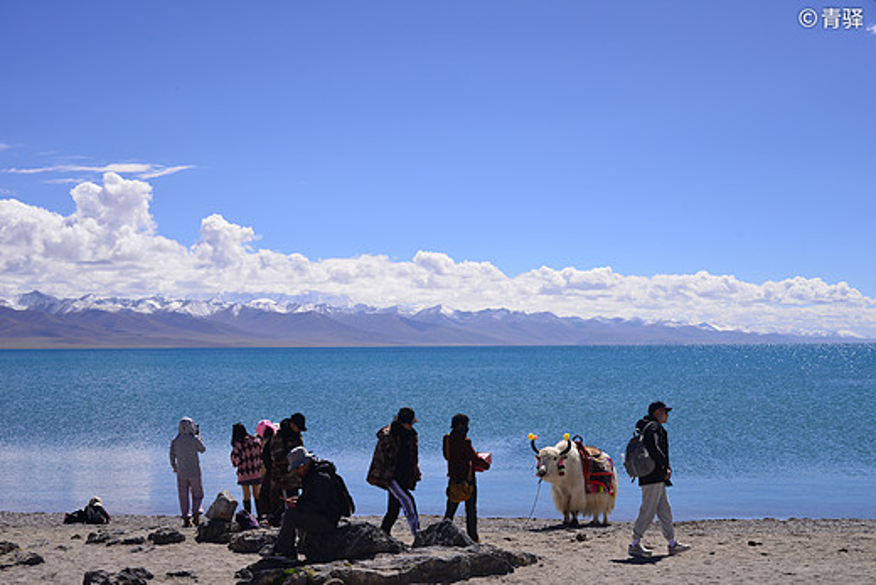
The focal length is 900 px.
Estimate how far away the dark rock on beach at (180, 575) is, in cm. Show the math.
Endpoints: (166, 575), (197, 576)
Real size ≈ 32.5 cm
Apparent size = √((197 − 166)² + (576 − 575)²) = 31 px
Distance from the camera = focal length × real size ÷ apparent size = 900 × 32.5 ÷ 31 = 943.5 cm
